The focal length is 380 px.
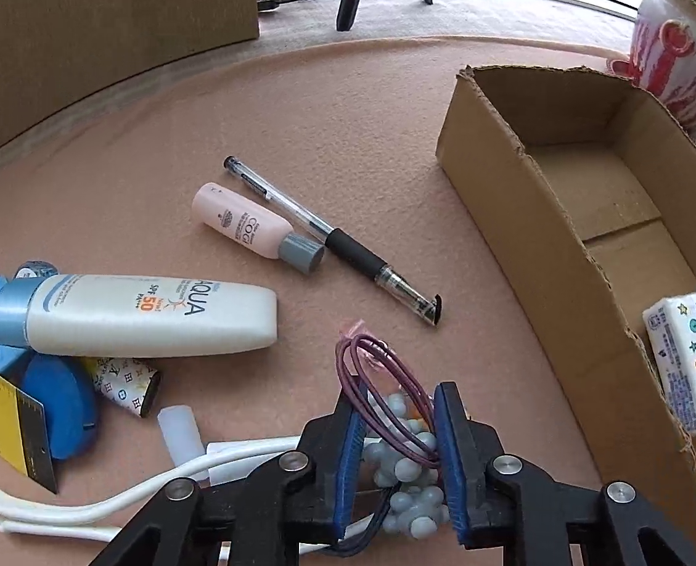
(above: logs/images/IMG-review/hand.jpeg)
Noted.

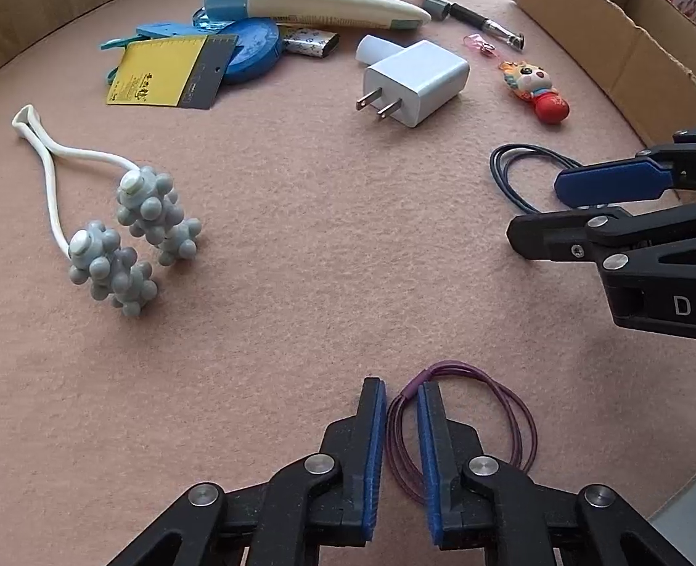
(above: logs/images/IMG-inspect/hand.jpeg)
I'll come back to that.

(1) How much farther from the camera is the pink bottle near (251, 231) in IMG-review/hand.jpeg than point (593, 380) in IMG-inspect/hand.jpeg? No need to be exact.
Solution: 46 millimeters
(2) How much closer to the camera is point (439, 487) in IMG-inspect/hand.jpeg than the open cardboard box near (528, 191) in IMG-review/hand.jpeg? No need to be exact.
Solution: 68 millimeters
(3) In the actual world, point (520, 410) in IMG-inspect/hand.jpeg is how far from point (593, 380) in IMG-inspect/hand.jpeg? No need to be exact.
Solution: 36 millimeters
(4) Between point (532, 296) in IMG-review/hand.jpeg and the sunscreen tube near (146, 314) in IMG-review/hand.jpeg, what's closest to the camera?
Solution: The sunscreen tube near (146, 314) in IMG-review/hand.jpeg
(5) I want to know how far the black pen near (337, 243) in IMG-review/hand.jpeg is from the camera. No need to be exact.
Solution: 179 millimeters
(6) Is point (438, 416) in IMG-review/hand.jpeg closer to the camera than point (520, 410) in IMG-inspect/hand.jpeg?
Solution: Yes
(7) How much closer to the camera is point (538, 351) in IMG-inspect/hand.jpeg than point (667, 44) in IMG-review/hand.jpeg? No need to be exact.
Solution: 73 millimeters
